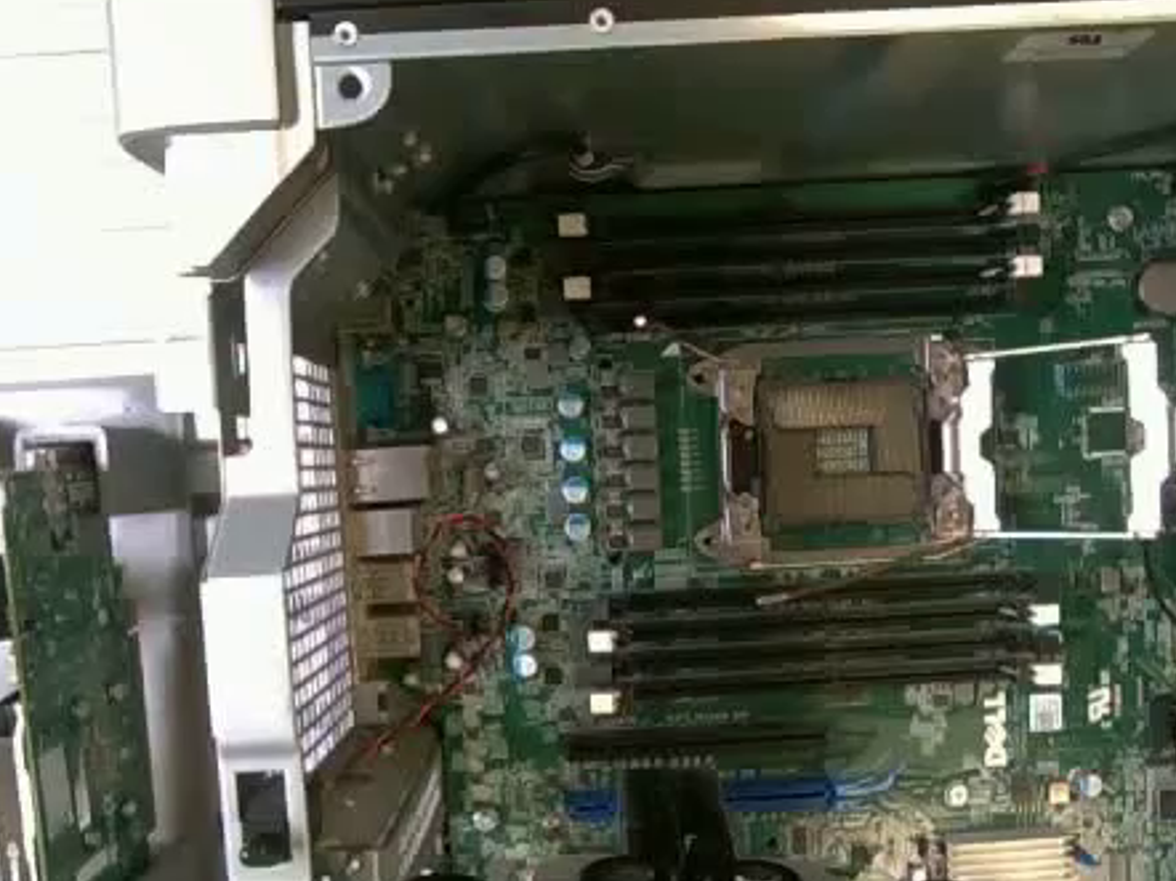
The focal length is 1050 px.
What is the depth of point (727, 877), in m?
0.116
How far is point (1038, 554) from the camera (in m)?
0.356
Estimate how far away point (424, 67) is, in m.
0.211
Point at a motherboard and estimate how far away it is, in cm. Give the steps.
Pixel: (783, 488)
Edges: (787, 188), (811, 858)
Span in the image = √((811 − 787)² + (858 − 188)²) = 670 px
Actual span ≈ 23.0 cm
Distance from the camera = focal length × actual span / span in the image = 1050 × 23.0 / 670 = 36.0 cm
